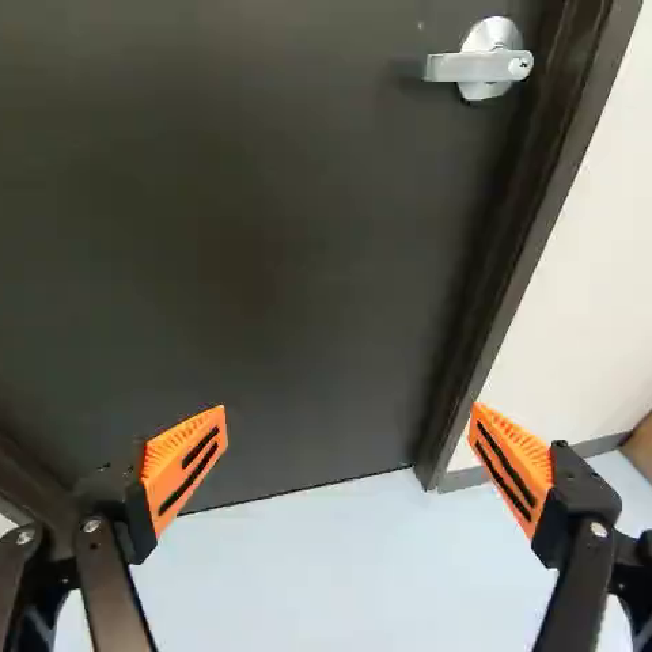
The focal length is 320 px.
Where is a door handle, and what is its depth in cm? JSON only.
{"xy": [493, 61], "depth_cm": 33.3}
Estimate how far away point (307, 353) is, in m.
0.631
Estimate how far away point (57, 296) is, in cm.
46.4
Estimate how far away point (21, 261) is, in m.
0.424
